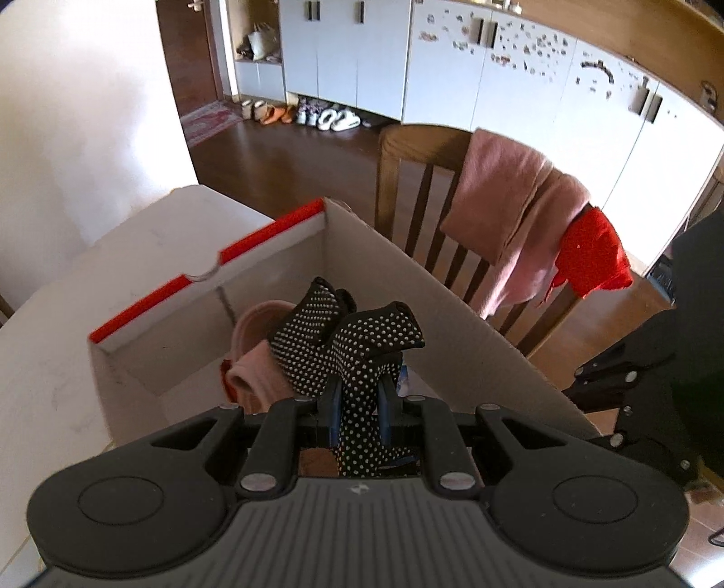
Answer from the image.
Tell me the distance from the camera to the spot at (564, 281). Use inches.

22.0 inches

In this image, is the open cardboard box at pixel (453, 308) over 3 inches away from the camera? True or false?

True

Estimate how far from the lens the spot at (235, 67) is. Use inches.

87.6 inches

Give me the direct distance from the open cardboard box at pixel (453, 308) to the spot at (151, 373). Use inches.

9.3 inches

